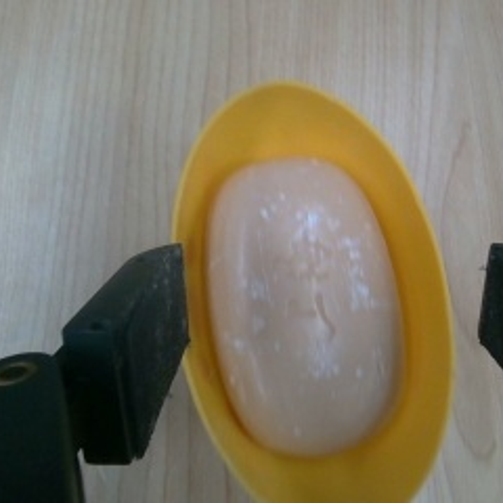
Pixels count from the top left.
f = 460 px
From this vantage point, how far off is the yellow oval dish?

14.4 cm.

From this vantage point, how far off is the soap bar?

12.8 cm.

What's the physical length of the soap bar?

8.5 cm.

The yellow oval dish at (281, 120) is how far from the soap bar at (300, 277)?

5.2 cm.

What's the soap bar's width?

5.3 cm.

